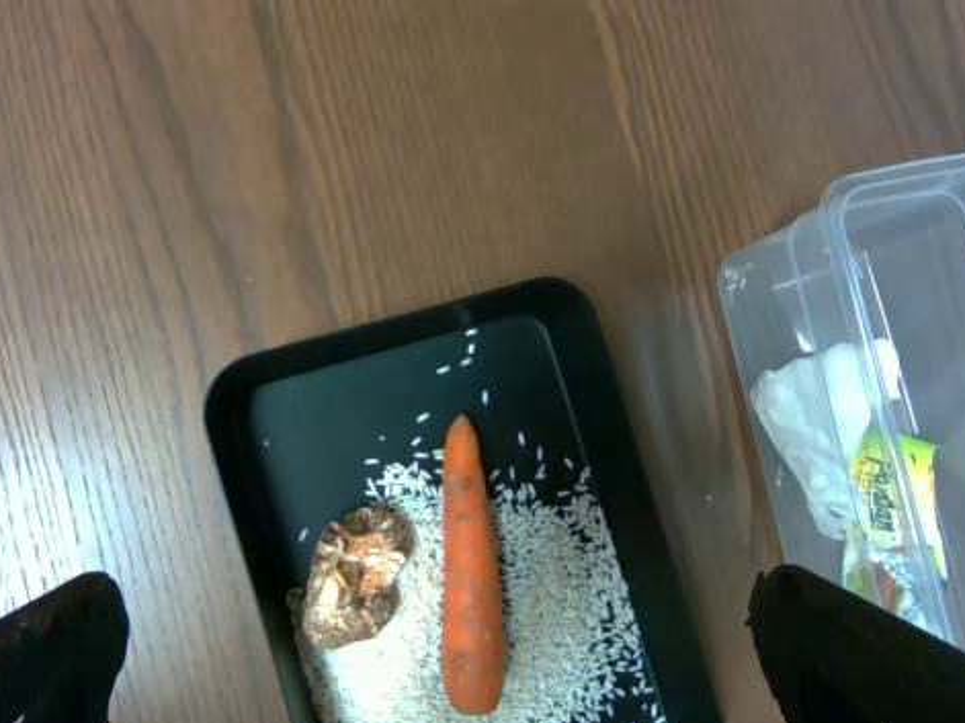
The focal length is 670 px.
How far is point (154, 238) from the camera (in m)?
0.32
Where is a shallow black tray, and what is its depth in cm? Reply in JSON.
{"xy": [334, 392], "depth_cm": 32.6}
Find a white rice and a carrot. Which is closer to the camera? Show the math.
White rice: pixel (570, 623), depth ~ 33.9 cm
Carrot: pixel (474, 613), depth ~ 30.5 cm
Comparison: 30.5 < 33.9
Answer: carrot
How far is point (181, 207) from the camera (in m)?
0.32
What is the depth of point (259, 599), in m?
0.29
